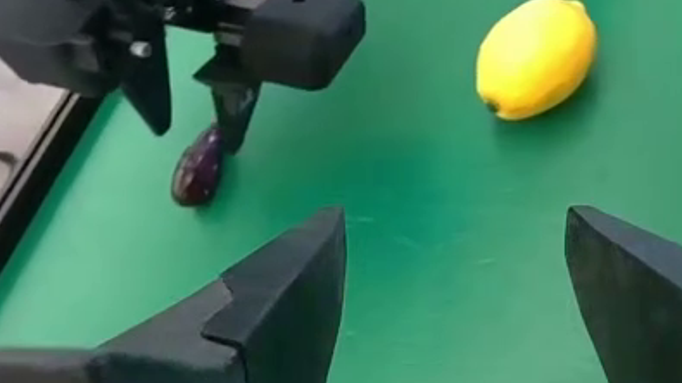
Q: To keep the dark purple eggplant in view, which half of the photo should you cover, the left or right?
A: right
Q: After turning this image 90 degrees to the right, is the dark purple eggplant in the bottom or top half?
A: top
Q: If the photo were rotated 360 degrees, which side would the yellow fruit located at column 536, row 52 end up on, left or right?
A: right
